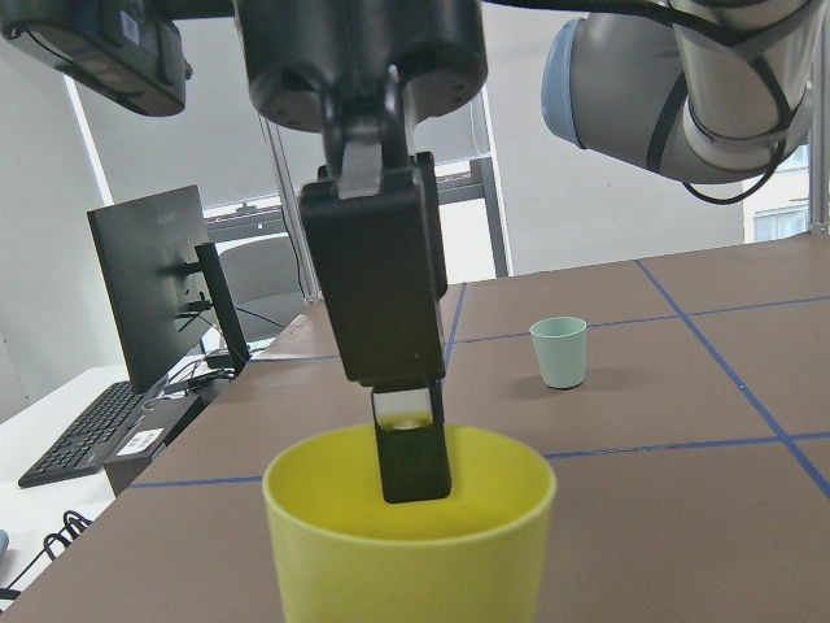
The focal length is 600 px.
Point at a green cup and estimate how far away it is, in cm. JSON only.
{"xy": [560, 338], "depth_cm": 81.8}
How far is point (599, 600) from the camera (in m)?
0.485
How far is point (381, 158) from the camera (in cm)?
14.3
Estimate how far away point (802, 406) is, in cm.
69.9
